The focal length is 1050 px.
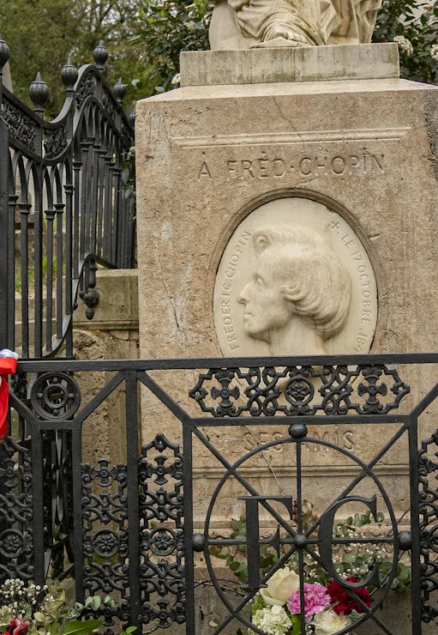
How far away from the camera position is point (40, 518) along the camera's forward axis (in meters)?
3.22

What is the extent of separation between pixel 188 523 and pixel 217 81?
1987 millimetres

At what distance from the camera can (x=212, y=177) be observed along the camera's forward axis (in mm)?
4054

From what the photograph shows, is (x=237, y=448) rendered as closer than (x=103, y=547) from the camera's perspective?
No

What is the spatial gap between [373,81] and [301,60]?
0.31 metres

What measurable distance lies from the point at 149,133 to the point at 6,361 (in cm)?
139

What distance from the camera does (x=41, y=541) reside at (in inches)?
126

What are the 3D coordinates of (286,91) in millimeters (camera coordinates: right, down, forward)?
(264, -881, 4080)

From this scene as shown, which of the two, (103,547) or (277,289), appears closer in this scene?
(103,547)

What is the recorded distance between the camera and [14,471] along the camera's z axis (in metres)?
3.22

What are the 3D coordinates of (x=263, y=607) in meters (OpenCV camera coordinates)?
(0.14, 0.88, 3.23)

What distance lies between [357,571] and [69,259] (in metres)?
2.01

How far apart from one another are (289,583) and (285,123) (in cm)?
174

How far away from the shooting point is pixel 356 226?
13.2ft

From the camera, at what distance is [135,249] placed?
21.7 ft

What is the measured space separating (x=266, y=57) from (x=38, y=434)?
6.31ft

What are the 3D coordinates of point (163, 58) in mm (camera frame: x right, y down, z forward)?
(-408, -1896, 7690)

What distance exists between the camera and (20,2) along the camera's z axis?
65.1ft

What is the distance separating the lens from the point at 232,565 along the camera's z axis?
3.44 m

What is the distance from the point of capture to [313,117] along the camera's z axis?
402cm

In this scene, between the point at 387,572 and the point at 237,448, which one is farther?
the point at 237,448
